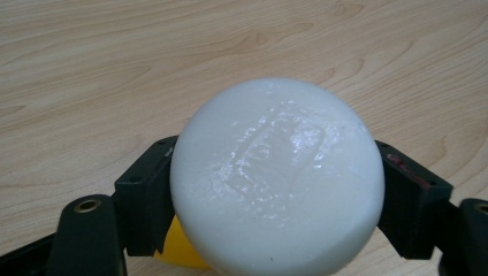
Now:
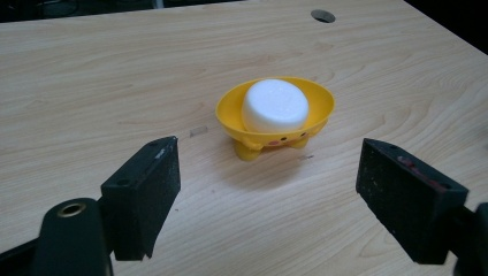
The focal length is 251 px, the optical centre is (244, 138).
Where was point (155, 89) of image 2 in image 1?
[63, 112]
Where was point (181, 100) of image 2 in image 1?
[105, 133]
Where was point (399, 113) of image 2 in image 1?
[470, 132]
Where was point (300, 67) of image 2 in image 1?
[309, 51]
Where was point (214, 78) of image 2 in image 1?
[164, 84]
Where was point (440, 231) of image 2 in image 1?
on the gripper
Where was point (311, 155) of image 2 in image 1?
hidden
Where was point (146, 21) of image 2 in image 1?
out of view
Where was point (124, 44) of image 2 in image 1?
[17, 24]
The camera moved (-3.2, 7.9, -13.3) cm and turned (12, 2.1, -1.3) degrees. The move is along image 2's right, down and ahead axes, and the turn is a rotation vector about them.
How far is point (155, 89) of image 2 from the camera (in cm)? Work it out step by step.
In image 1: (63, 112)
Lens distortion: small
Without the rotation = (63, 112) rotated by (-12, -2.1, 1.3) degrees = (49, 160)
Parallax in x = 49 - 155 = -106 px
Pixels from centre = 49 - 244 = -195 px
Depth = (focal length * move right - pixels from centre * move ahead) / parallax = (251 * (-3.2) - (-195) * (-13.3)) / (-106) = (-803.2 - 2593.5) / (-106) = -3396.7 / (-106) = 32.0 cm
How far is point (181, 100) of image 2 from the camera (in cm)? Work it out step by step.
In image 1: (105, 133)
Lens distortion: small
Without the rotation = (105, 133) rotated by (-12, -2.1, 1.3) degrees = (90, 183)
Parallax in x = 90 - 181 = -91 px
Pixels from centre = 90 - 244 = -154 px
Depth = (focal length * move right - pixels from centre * move ahead) / parallax = (251 * (-3.2) - (-154) * (-13.3)) / (-91) = (-803.2 - 2048.2) / (-91) = -2851.4 / (-91) = 31.3 cm
